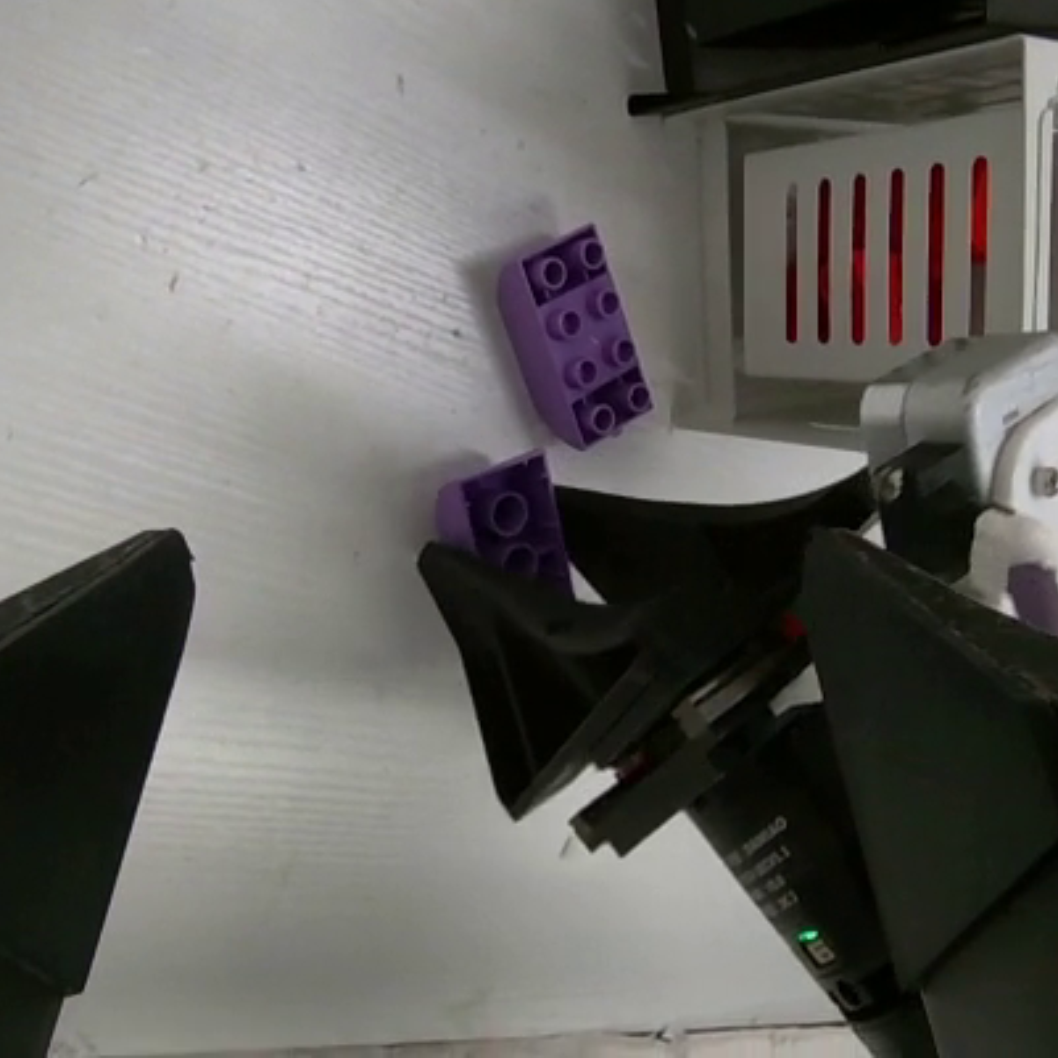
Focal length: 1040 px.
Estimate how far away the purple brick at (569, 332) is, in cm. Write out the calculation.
Physical size ≈ 6.2 cm
Opposite edges: (541, 249), (604, 437)
Size in pixels = √((604 − 541)² + (437 − 249)²) = 198 px
Depth = focal length × physical size ÷ size in pixels = 1040 × 6.2 ÷ 198 = 32.6 cm
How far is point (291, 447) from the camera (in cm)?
28.5
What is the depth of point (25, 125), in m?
0.24
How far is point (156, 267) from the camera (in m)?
0.26
